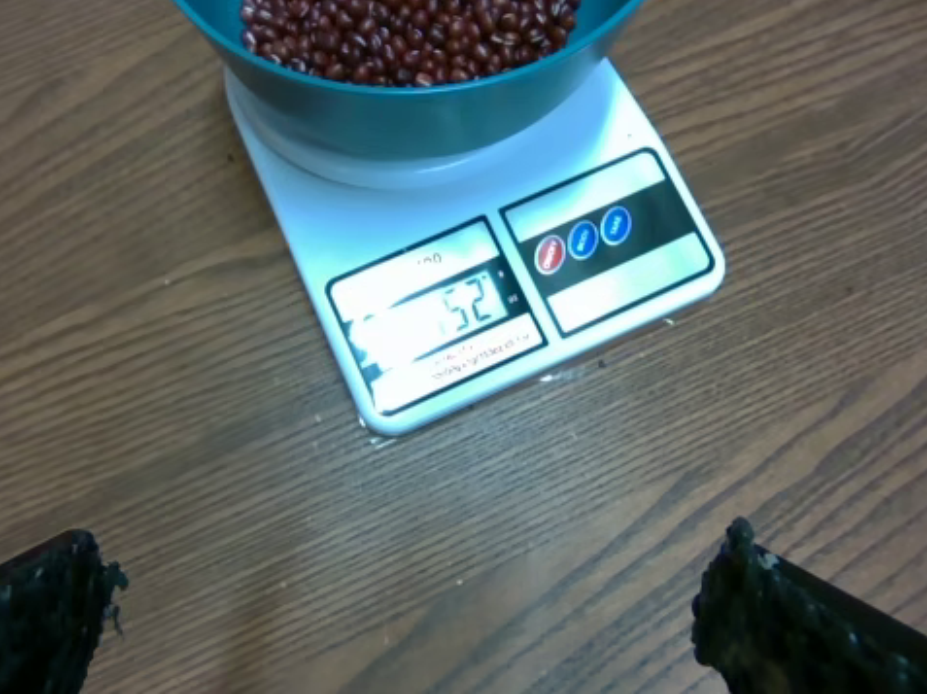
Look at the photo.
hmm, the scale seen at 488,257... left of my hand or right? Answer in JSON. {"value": "right"}
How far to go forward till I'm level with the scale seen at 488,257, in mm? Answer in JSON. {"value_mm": 160}
